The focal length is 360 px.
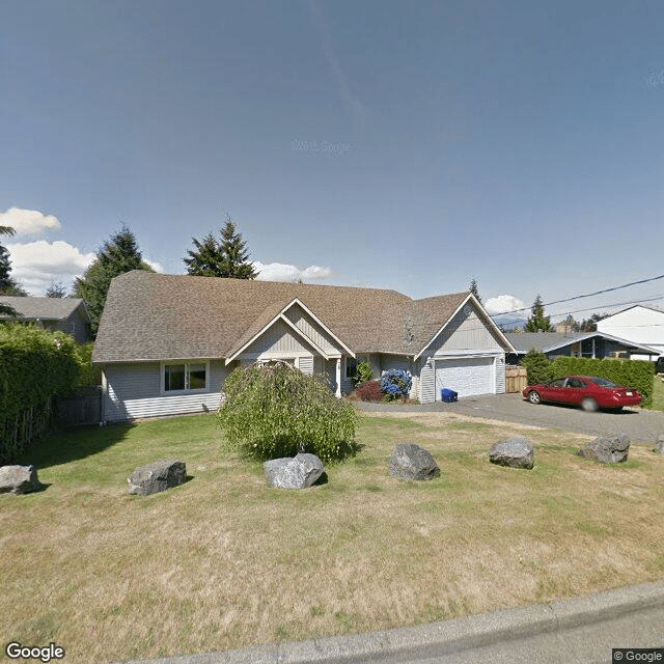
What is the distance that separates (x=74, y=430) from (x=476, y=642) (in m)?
15.9

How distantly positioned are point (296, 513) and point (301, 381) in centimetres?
376

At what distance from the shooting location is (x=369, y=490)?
7.38 metres

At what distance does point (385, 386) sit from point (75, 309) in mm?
32579

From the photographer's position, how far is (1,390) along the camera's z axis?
904 centimetres

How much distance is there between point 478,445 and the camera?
10875 mm

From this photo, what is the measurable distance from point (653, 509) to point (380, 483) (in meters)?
5.00

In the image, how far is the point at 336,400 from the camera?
31.4ft

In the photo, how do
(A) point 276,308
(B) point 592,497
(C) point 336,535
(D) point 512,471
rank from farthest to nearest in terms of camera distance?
(A) point 276,308, (D) point 512,471, (B) point 592,497, (C) point 336,535

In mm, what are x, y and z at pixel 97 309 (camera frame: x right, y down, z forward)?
(-27111, -2573, 41250)

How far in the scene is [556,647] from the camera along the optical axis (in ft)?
12.5

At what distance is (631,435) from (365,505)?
11.8 meters

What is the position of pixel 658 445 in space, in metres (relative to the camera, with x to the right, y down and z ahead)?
(9.30, 3.24, 10.19)

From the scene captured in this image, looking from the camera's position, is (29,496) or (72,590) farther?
(29,496)

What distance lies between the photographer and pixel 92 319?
41.3m

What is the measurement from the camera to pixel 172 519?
6230 mm

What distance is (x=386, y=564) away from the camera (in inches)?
192

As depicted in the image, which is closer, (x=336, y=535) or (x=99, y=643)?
(x=99, y=643)

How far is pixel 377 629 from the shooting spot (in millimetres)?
3857

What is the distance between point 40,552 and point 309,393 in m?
5.71

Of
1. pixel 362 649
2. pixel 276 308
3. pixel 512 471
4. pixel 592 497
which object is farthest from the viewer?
pixel 276 308

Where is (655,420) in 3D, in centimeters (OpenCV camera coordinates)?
(1387, 381, 1534)

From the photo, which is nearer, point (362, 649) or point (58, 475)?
point (362, 649)
